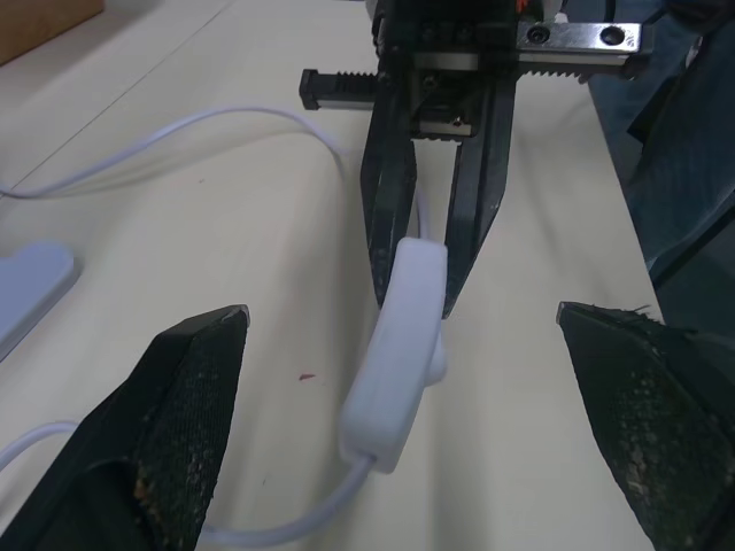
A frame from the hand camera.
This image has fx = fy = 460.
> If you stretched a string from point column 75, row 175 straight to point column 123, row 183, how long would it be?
33 millimetres.
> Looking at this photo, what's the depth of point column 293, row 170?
273 millimetres.
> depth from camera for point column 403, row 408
84 millimetres.
